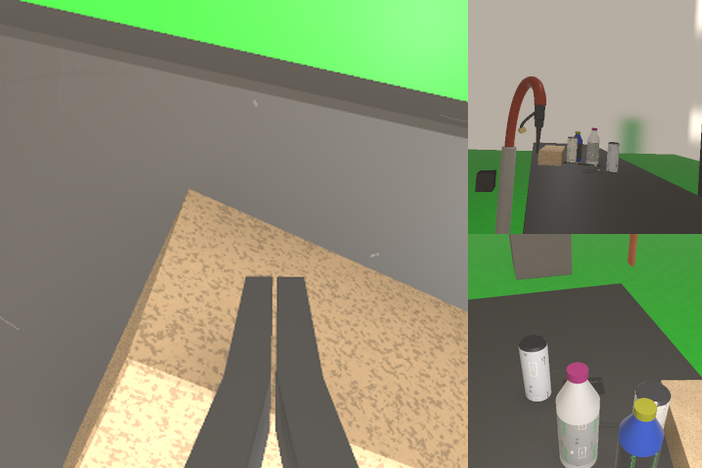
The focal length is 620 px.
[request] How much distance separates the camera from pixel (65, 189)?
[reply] I'd estimate 170 millimetres.
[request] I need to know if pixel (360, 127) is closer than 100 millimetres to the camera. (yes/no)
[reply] No
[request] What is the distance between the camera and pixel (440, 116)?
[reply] Somewhere near 156 millimetres.
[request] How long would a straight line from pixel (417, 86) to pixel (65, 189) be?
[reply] Around 787 millimetres, point to point.
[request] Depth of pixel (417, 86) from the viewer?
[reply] It's about 867 millimetres away.
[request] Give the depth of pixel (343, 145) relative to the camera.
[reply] I'd say 155 millimetres.
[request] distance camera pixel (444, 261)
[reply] Estimated at 169 millimetres.
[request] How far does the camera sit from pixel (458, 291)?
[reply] Depth: 174 millimetres.
